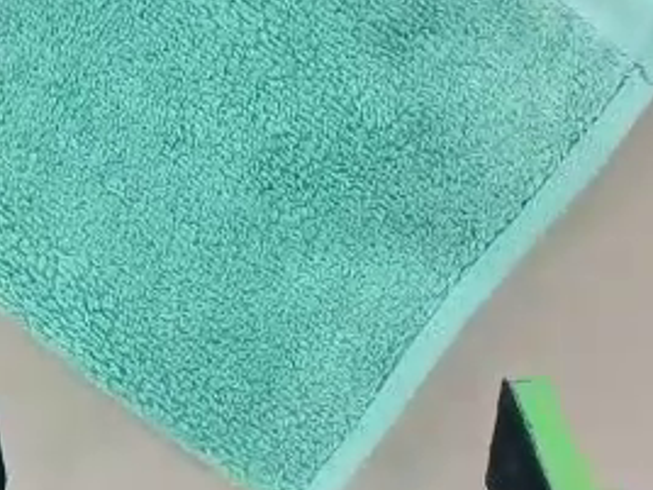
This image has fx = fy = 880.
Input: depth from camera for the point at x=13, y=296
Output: 23.5cm
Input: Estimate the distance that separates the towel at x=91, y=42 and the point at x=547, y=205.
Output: 12.2cm
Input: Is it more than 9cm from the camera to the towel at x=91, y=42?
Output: yes
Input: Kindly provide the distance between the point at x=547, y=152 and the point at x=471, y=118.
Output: 2.1cm
